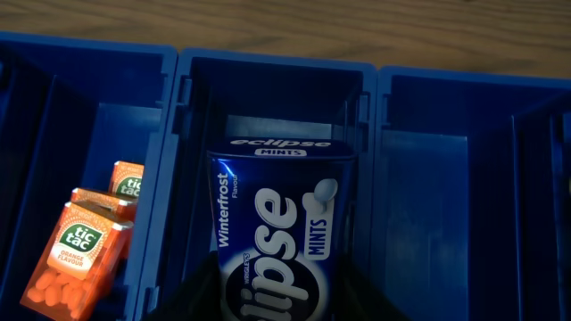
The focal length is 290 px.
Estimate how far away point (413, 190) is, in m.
0.212
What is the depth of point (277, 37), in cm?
23.7
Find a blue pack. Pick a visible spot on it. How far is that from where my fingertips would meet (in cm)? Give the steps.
Where the fingertips would meet: at (284, 253), depth: about 9.9 cm
Blue pack: at (280, 178), depth: about 7.0 cm
Ahead = object depth - fingertip depth = 7.0 - 9.9 = -2.9 cm
Right of the fingertips: about -0.1 cm
Down from the fingertips: about -2.7 cm
Total distance = sqrt(ahead^2 + right^2 + down^2) = sqrt((-2.9)^2 + (-0.1)^2 + (-2.7)^2) = 4.0 cm
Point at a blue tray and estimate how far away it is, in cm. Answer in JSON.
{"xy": [102, 116], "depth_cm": 21.5}
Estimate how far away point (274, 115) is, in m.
0.209
